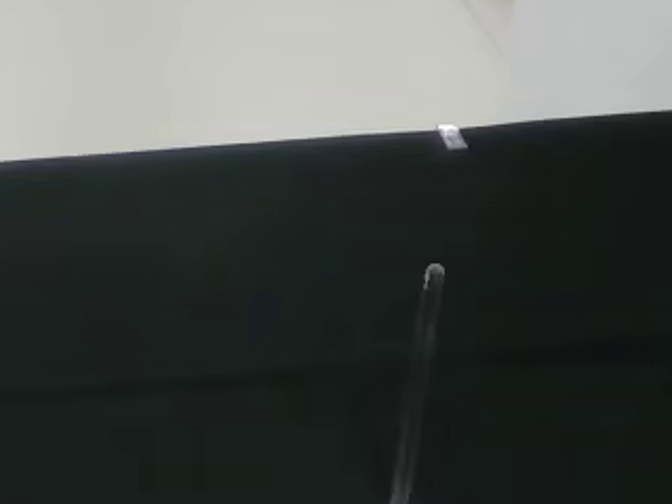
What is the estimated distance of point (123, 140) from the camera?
2.75m

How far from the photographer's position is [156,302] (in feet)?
3.15

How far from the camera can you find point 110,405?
0.86 meters

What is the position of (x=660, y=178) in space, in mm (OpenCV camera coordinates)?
(276, -63, 1141)

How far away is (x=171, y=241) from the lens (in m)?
1.03

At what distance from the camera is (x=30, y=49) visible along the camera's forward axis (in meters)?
3.12

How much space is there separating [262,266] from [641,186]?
34.3 centimetres

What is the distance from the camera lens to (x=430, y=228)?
106.1cm

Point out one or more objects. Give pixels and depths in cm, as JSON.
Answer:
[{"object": "rod", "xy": [409, 405], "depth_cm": 60.1}]

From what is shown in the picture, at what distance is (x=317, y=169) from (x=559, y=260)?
0.24 metres

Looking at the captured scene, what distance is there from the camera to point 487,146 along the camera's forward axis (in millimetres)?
1183

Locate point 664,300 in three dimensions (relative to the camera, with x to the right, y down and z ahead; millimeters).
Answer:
(241, 36, 982)

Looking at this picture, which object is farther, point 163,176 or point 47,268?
point 163,176

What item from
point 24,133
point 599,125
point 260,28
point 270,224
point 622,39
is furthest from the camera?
point 260,28

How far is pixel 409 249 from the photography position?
1032 mm

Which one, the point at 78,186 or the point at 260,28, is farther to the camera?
the point at 260,28

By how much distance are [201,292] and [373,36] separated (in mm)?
2316

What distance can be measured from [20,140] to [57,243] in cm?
178.6
